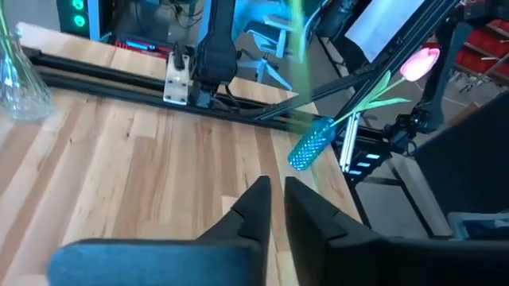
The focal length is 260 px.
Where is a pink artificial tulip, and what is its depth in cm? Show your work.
Position in the image: (419, 63)
Edge pixels: (412, 55), (428, 71)
Size in pixels = √((428 − 412)² + (71 − 55)²) = 23 px
True size ≈ 3.2 cm
Depth = focal length × true size / size in pixels = 260 × 3.2 / 23 = 36.2 cm
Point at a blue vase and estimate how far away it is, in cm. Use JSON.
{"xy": [319, 137], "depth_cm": 53.0}
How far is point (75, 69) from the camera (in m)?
0.519
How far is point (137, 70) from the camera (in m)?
0.605
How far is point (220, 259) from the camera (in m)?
0.035
